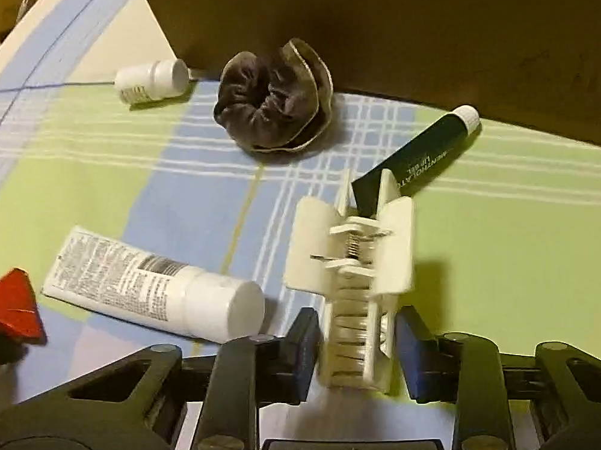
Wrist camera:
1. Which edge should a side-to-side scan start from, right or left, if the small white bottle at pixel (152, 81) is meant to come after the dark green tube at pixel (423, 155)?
right
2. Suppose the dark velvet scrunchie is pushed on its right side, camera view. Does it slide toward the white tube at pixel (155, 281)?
yes
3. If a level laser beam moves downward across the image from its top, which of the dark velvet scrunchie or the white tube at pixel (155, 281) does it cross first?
the dark velvet scrunchie
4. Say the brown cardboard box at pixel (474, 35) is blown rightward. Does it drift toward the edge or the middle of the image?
the edge
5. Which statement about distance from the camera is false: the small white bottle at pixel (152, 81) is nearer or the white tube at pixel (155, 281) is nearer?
the small white bottle is nearer
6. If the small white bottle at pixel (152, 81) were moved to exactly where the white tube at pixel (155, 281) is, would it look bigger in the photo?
yes
